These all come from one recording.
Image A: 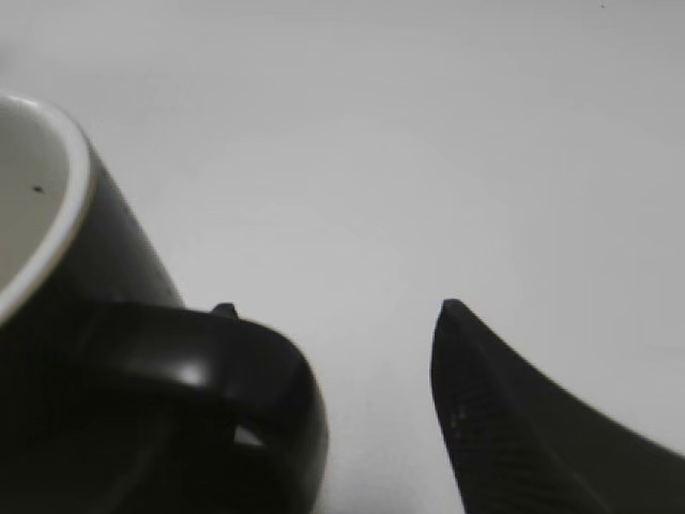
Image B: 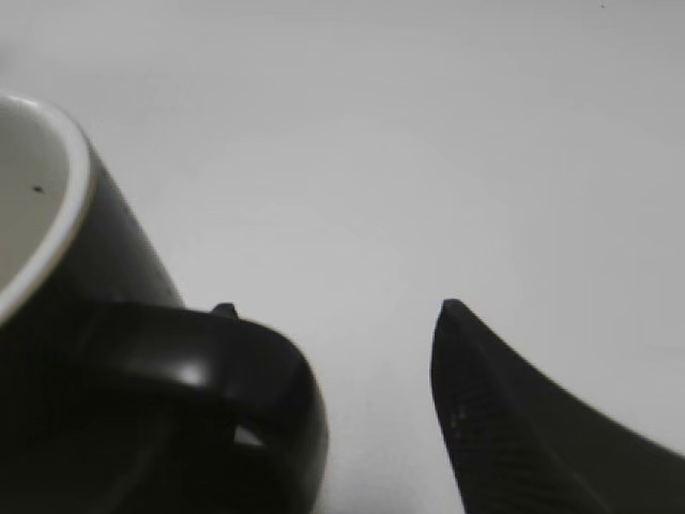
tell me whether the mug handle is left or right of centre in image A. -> left
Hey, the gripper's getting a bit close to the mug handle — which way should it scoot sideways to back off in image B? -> right
